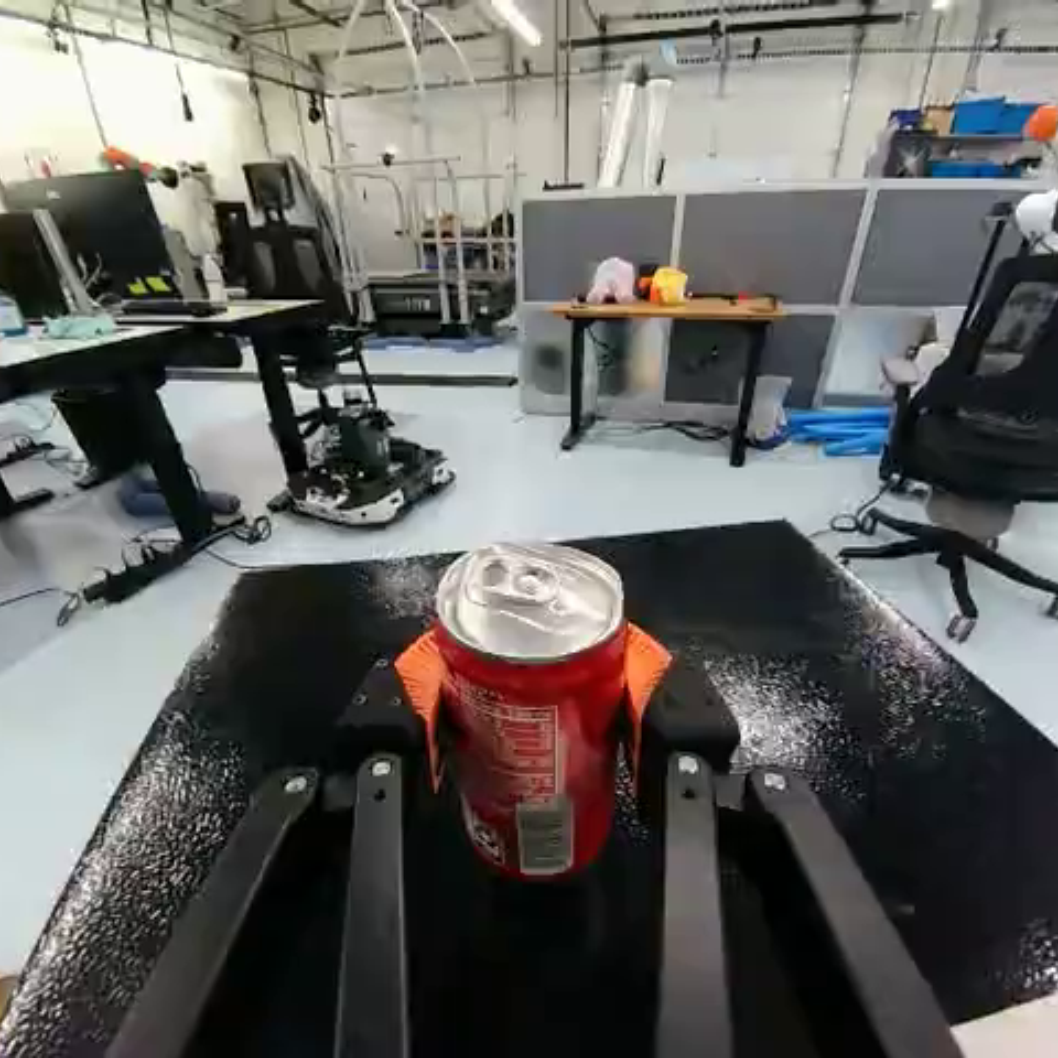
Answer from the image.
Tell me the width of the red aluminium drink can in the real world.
4.7 cm
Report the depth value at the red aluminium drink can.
13.8 cm
